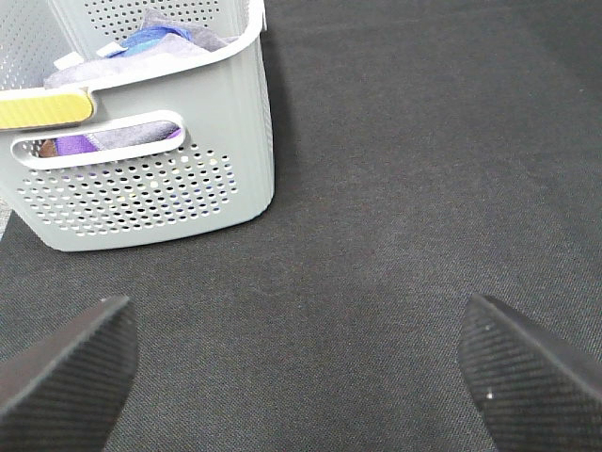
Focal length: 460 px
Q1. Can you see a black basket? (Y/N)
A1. N

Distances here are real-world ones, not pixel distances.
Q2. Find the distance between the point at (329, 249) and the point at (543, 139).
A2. 25.4 centimetres

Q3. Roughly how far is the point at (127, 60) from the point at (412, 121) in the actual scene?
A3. 30.6 centimetres

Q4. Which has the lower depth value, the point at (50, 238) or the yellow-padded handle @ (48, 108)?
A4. The yellow-padded handle @ (48, 108)

